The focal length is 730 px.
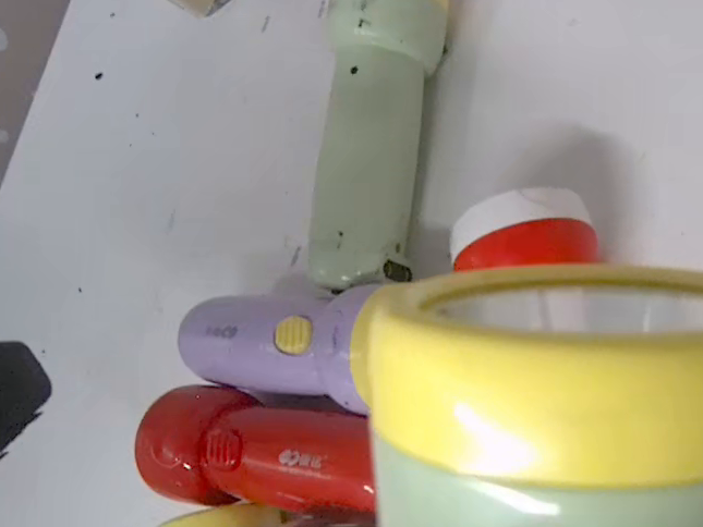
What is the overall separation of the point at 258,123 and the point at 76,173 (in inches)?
6.19

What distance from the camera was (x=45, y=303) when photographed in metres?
0.501

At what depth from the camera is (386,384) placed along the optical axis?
0.229 feet

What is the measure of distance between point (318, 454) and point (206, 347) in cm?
7.7

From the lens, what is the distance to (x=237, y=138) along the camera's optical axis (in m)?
0.409

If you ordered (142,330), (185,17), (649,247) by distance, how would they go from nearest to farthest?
1. (649,247)
2. (142,330)
3. (185,17)

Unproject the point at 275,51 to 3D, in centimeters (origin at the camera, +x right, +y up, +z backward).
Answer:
(-3.1, 9.6, -40.4)

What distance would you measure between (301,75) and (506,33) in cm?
11.8

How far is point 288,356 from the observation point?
11.35 inches

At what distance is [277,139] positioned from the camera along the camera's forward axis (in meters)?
0.387

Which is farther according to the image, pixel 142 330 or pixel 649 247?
pixel 142 330

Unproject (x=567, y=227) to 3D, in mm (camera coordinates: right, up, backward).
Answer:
(66, 11, -220)

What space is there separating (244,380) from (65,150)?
26.5 cm

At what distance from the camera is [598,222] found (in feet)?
0.822

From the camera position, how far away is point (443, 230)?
0.301 meters

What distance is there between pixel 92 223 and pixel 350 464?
277mm

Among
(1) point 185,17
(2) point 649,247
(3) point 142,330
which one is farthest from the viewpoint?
(1) point 185,17

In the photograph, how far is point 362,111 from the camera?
296 millimetres

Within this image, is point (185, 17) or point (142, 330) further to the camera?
point (185, 17)

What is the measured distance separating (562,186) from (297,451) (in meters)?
0.130

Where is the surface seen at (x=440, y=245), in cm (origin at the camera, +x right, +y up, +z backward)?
(3.7, 0.7, -30.0)

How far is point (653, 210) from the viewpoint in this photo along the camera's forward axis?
23.6cm
